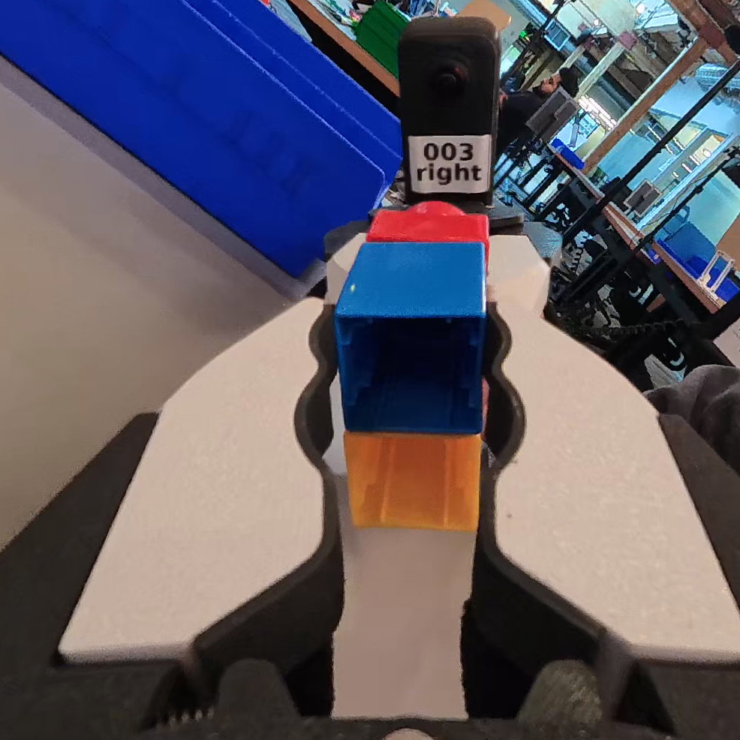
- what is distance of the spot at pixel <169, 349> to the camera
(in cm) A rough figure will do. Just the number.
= 30
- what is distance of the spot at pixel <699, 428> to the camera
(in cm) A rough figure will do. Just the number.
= 45
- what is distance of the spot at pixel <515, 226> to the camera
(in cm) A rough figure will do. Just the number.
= 26
